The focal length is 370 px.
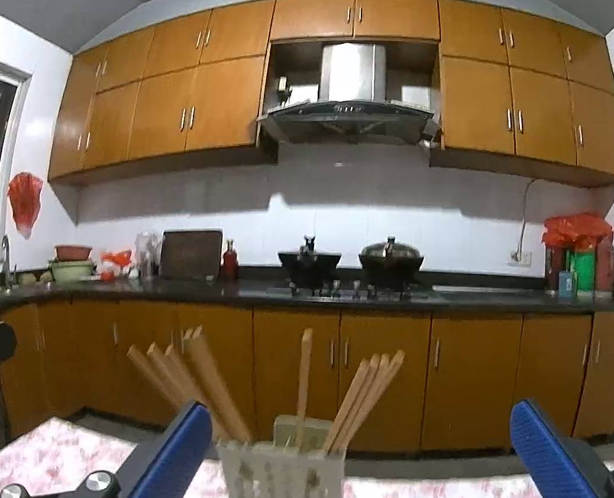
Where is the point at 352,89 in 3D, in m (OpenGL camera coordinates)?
(0.211, 0.846, -1.775)

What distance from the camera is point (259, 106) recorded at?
5.860 ft

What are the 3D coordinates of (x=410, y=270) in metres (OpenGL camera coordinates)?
(0.488, -0.096, -1.668)

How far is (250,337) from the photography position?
61.22 inches

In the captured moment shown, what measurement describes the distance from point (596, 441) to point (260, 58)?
2.773 metres

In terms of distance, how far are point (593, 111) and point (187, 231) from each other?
251.9 centimetres

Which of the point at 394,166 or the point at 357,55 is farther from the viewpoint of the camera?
the point at 394,166

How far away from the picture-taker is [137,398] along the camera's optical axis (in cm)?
167.7

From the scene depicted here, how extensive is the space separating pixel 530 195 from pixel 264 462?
7.071ft

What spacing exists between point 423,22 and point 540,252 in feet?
4.960

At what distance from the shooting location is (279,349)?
1.531 meters

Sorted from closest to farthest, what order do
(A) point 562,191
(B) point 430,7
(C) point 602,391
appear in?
(C) point 602,391, (B) point 430,7, (A) point 562,191

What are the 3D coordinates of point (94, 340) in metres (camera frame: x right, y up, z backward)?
(-1.194, -0.448, -1.723)

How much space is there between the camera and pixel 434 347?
141.3 cm

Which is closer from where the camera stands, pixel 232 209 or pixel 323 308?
pixel 323 308

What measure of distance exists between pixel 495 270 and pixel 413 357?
874 mm

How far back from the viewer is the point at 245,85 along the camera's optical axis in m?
1.805

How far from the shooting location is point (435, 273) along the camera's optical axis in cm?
196.3

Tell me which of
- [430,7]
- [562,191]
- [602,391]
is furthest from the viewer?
[562,191]

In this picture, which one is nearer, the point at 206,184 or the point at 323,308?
the point at 323,308

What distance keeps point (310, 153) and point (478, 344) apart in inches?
55.88

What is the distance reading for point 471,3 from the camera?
5.246ft

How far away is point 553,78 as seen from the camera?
4.971ft
